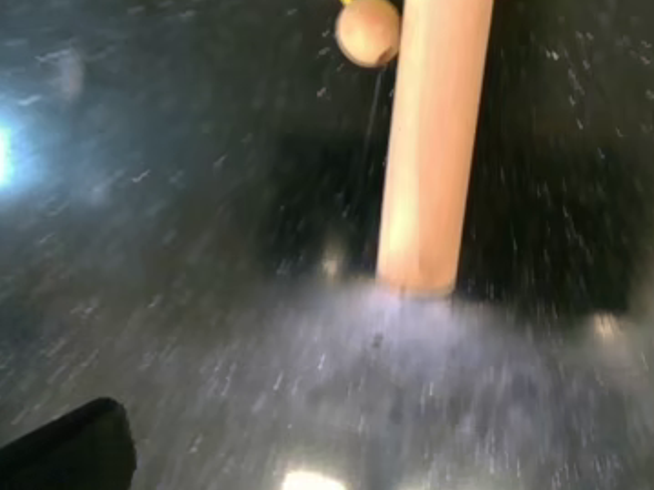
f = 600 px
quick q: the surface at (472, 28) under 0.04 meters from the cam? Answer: no
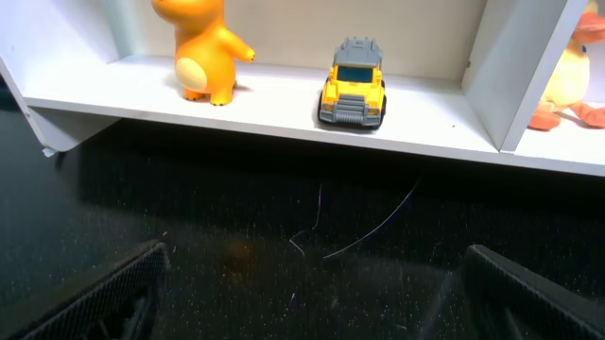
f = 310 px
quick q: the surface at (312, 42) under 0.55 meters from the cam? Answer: yes
